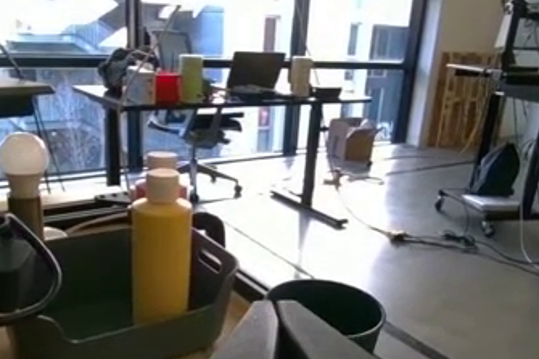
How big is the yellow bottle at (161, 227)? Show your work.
Real size ~ 13.1 cm
Edge pixels: (161, 169), (161, 319)
Size in pixels = 319 - 169 = 150 px
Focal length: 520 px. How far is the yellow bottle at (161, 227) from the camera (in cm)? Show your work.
Distance = focal length * real size / size in pixels = 520 * 13.1 / 150 = 45.4 cm
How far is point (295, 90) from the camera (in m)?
2.895
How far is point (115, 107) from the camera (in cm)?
239.2
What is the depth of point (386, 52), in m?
5.016
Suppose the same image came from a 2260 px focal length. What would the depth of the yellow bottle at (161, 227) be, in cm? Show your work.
Distance = focal length * real size / size in pixels = 2260 * 13.1 / 150 = 197.4 cm
